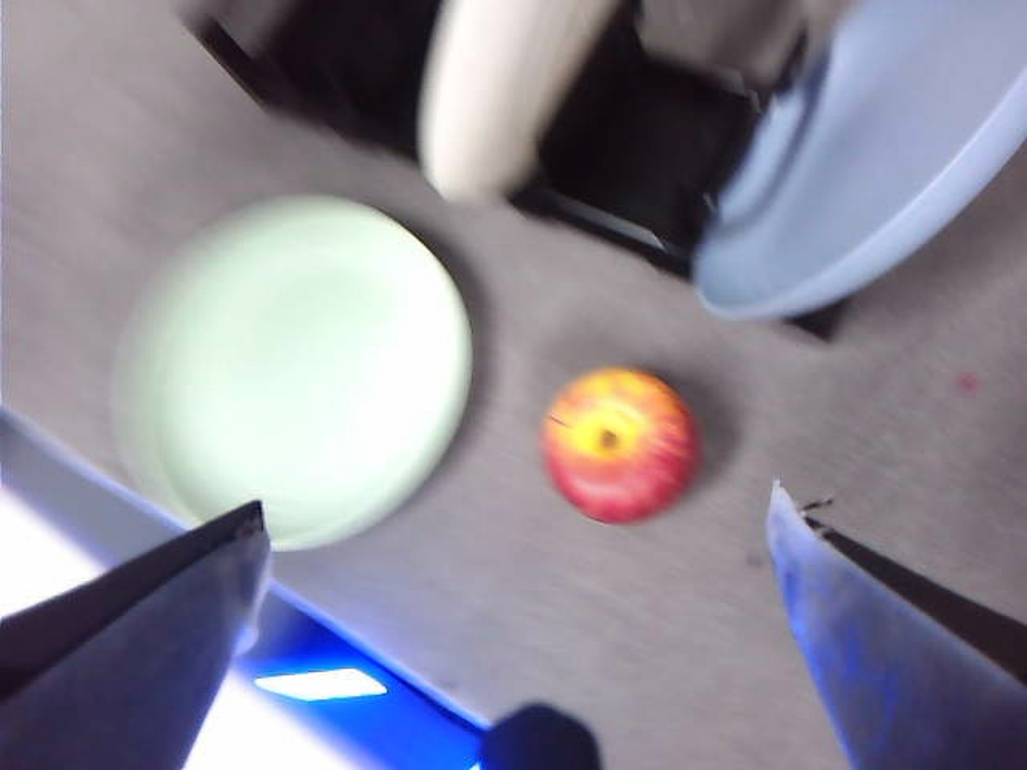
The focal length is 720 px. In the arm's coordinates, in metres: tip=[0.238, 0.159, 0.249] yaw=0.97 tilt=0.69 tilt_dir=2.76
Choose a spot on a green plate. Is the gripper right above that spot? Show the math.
Green plate: at (297, 369)
Where the gripper would land: (607, 578)
Offset right in the picture ≈ -0.179 m
Offset up in the picture ≈ 0.118 m
Picture right, in the arm's axes = (cos(yaw), sin(yaw)) = (cos(0.97), sin(0.97)) = (0.565, 0.825)
Picture up, in the arm's axes = (-sin(yaw), cos(yaw)) = (-0.825, 0.565)
Move = offset right · picture right + offset up · picture up = -0.179 · (0.565, 0.825) + 0.118 · (-0.825, 0.565) = (-0.198, -0.081) m
New position = tip + move = (0.238, 0.159) + (-0.198, -0.081) = (0.040, 0.078) m
Length of the move = √((-0.198)² + (-0.081)²) = 0.214 m
Lined up (within 0.02 m)? 0.214 ≥ 0.02, so no
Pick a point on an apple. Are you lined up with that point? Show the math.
Apple: at (621, 445)
Where the gripper would land: (607, 578)
Offset right in the picture ≈ 0.011 m
Offset up in the picture ≈ 0.055 m
Picture right, in the arm's axes = (cos(yaw), sin(yaw)) = (cos(0.97), sin(0.97)) = (0.565, 0.825)
Picture up, in the arm's axes = (-sin(yaw), cos(yaw)) = (-0.825, 0.565)
Move = offset right · picture right + offset up · picture up = 0.011 · (0.565, 0.825) + 0.055 · (-0.825, 0.565) = (-0.039, 0.040) m
New position = tip + move = (0.238, 0.159) + (-0.039, 0.040) = (0.199, 0.199) m
Length of the move = √((-0.039)² + 0.040²) = 0.056 m
Lined up (within 0.02 m)? 0.056 ≥ 0.02, so no
